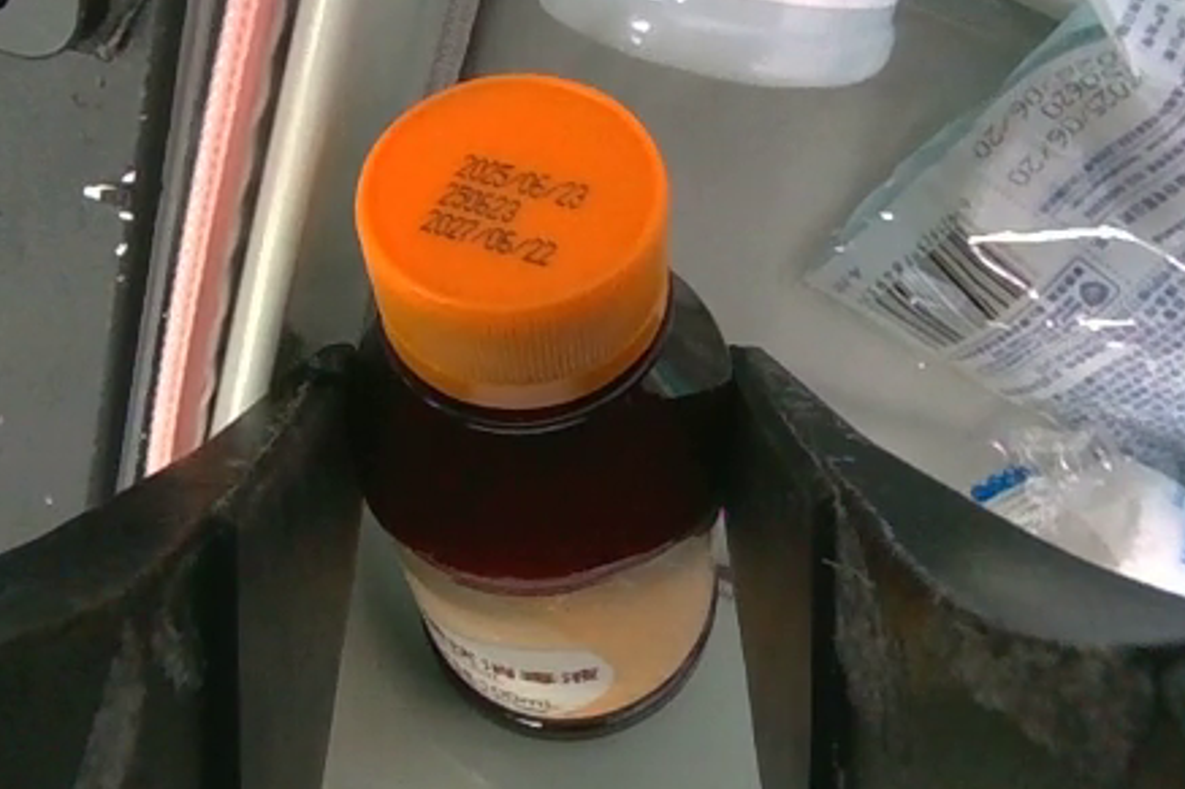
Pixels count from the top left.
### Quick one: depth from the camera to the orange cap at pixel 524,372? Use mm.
I'd say 108 mm.

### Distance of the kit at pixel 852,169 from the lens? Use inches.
Around 7.4 in.

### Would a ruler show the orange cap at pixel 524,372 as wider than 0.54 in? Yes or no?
Yes

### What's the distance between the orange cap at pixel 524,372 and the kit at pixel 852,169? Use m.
Straight line: 0.096 m.

